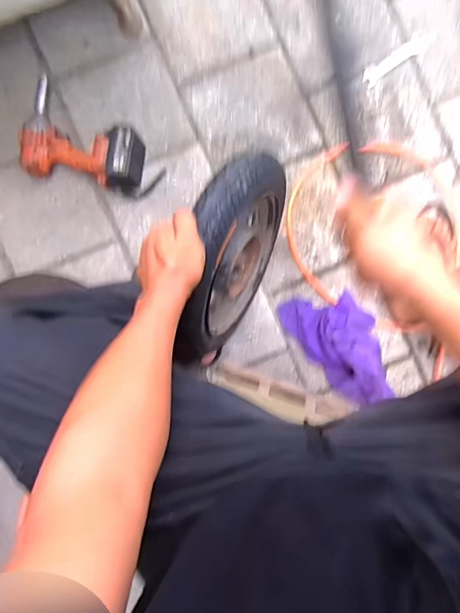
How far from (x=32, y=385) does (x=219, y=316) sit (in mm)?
390

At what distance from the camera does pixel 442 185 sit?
82.3 centimetres

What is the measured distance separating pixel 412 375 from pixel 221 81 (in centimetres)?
76.7

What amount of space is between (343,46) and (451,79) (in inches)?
9.66

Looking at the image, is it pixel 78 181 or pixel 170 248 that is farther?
pixel 78 181

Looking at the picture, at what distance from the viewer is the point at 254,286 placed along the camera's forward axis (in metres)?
0.82

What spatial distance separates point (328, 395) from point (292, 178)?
493mm

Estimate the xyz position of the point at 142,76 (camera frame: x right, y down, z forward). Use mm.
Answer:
(-183, -495, 892)

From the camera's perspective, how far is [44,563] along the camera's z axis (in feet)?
0.76

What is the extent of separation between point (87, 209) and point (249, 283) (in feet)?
1.30

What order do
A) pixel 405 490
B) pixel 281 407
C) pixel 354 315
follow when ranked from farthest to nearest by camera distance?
1. pixel 354 315
2. pixel 281 407
3. pixel 405 490

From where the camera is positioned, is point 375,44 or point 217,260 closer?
point 217,260

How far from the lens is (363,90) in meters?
0.84

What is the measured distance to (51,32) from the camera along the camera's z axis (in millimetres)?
899

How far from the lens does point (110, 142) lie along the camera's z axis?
2.671 ft

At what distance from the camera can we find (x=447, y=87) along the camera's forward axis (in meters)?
0.83

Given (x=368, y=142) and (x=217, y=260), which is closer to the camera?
(x=217, y=260)

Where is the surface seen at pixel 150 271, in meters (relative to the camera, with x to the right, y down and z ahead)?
(-0.094, -0.041, 0.487)

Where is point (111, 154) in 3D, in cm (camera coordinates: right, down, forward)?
(-22.9, -29.8, 81.4)

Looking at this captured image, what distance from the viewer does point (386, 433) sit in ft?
1.33

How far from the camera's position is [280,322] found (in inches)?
33.76

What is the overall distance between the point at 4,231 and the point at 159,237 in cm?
57.9

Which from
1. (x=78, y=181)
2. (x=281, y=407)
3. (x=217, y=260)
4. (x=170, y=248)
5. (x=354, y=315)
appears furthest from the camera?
(x=78, y=181)
